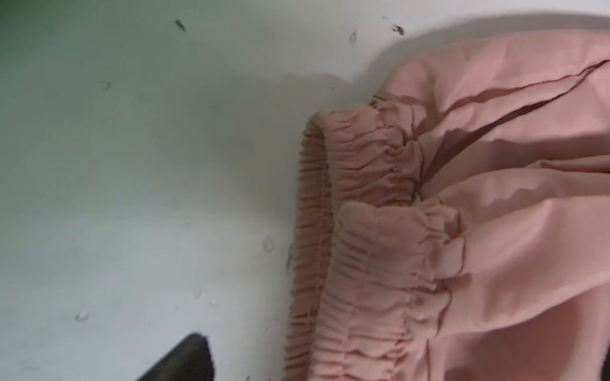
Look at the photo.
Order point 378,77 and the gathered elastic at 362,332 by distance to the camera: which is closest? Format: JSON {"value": "gathered elastic at 362,332"}
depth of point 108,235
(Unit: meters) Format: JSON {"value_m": 0.173}
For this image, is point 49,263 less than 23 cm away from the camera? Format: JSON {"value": true}
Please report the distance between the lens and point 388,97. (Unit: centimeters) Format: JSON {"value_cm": 17.6}
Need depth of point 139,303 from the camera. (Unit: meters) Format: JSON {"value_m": 0.174}
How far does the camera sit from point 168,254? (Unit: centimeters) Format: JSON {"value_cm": 17.5}
